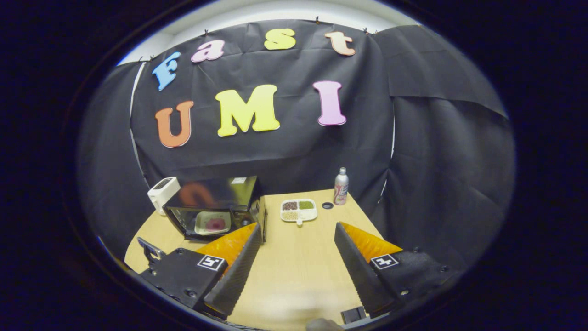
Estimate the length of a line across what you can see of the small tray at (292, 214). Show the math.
Physical size ≈ 15.6 cm
Opposite edges: (280, 212), (317, 212)
Apparent size = 317 - 280 = 37 px
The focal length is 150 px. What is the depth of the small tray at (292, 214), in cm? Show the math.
Depth = focal length * physical size / apparent size = 150 * 15.6 / 37 = 63.2 cm
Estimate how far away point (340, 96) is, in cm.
66.2
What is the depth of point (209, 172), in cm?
75.1
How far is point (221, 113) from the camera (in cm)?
66.2
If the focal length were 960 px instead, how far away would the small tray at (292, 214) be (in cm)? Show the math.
Depth = focal length * physical size / apparent size = 960 * 15.6 / 37 = 404.8 cm
